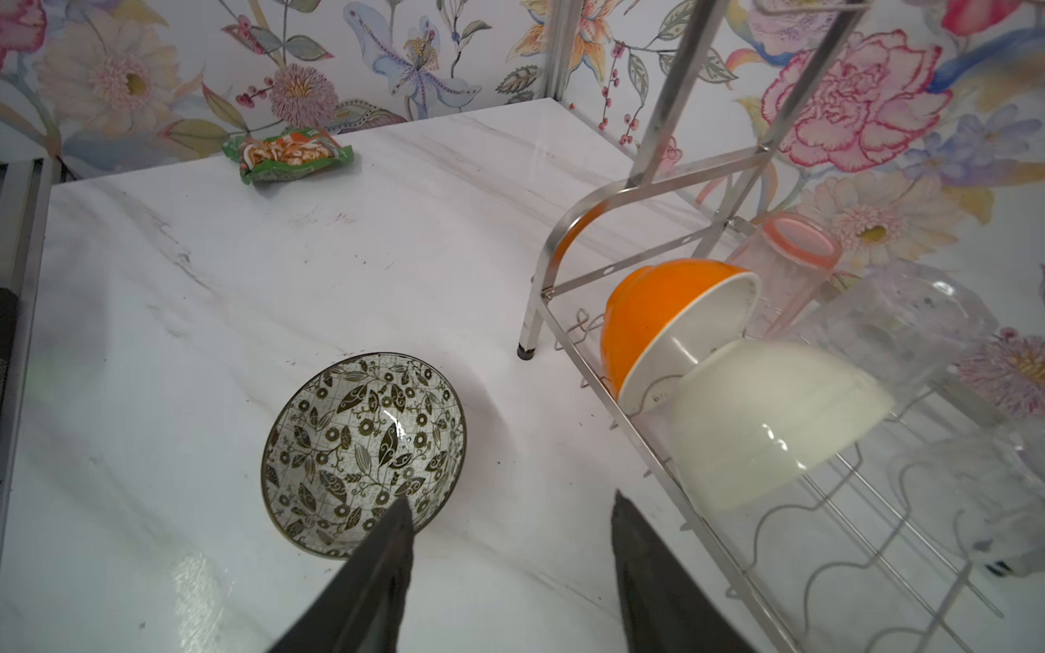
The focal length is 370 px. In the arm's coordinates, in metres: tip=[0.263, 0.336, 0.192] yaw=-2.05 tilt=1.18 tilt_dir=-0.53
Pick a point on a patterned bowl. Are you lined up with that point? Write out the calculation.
Patterned bowl: pixel (368, 436)
Going straight down, the gripper lands at: (467, 593)
Offset right in the image ≈ -0.079 m
Offset up in the image ≈ 0.086 m
Image right, in the arm's axes = (cos(yaw), sin(yaw)) = (cos(-2.05), sin(-2.05)) = (-0.461, -0.887)
Image up, in the arm's axes = (-sin(yaw), cos(yaw)) = (0.887, -0.461)
Move = offset right · image right + offset up · image up = -0.079 · (-0.461, -0.887) + 0.086 · (0.887, -0.461) = (0.113, 0.030) m
Target = tip + move = (0.263, 0.336) + (0.113, 0.030) = (0.376, 0.366) m
Distance to move = √(0.113² + 0.030²) = 0.117 m
Lined up (within 0.02 m)? 0.117 ≥ 0.02, so no
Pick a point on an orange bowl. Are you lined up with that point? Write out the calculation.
Orange bowl: pixel (680, 307)
Going straight down, the gripper lands at: (467, 593)
Offset right in the image ≈ 0.103 m
Offset up in the image ≈ 0.109 m
Image right, in the arm's axes = (cos(yaw), sin(yaw)) = (cos(-2.05), sin(-2.05)) = (-0.461, -0.887)
Image up, in the arm's axes = (-sin(yaw), cos(yaw)) = (0.887, -0.461)
Move = offset right · image right + offset up · image up = 0.103 · (-0.461, -0.887) + 0.109 · (0.887, -0.461) = (0.049, -0.142) m
Target = tip + move = (0.263, 0.336) + (0.049, -0.142) = (0.312, 0.194) m
Distance to move = √(0.049² + (-0.142)²) = 0.150 m
Lined up (within 0.02 m)? 0.150 ≥ 0.02, so no
